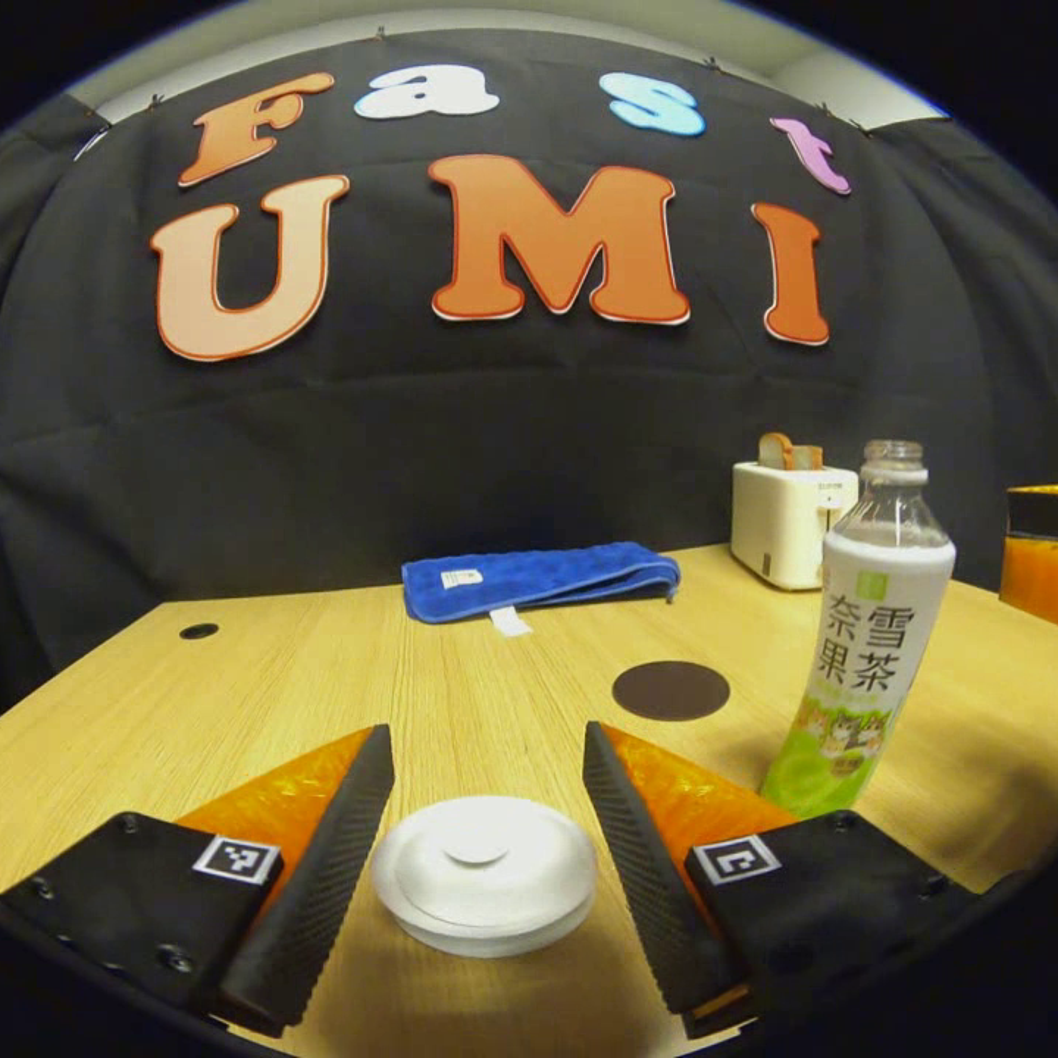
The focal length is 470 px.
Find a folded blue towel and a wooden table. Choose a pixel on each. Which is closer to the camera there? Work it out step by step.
Folded blue towel: pixel (540, 578), depth ~ 58.7 cm
Wooden table: pixel (278, 691), depth ~ 39.2 cm
Depths: 39.2 < 58.7
Answer: wooden table
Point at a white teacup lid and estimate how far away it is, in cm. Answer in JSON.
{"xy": [484, 875], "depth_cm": 12.4}
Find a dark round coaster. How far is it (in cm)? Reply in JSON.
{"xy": [670, 689], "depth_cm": 33.9}
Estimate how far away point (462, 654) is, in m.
0.46
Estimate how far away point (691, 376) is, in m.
0.56
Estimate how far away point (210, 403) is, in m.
0.55
